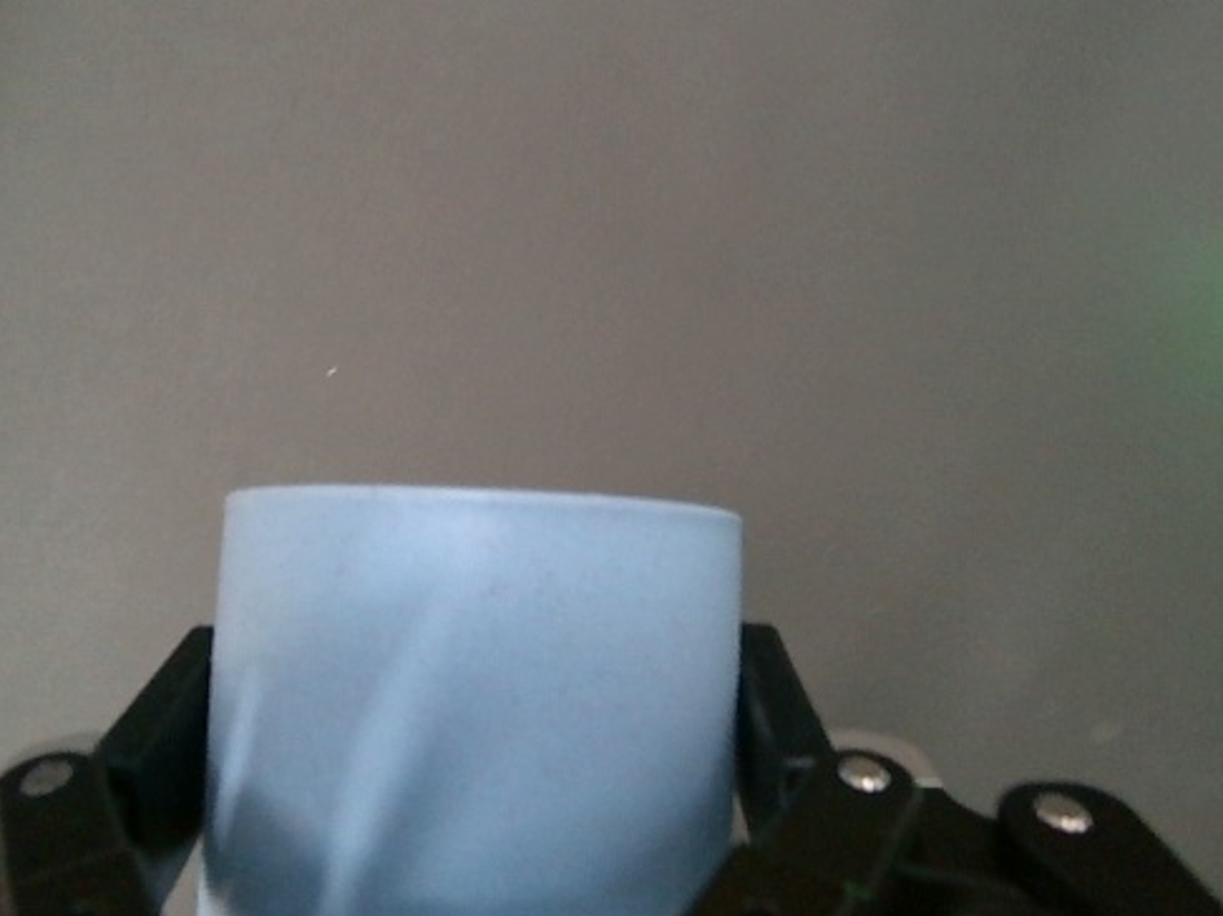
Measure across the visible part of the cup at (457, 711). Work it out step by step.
Actual size: about 6.7 cm
Endpoints: (212, 703), (730, 722)
Size in the image = sqrt((730 - 212)^2 + (722 - 703)^2) = 518 px
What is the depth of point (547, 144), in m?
0.522
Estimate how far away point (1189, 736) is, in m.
0.589
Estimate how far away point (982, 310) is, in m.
0.538
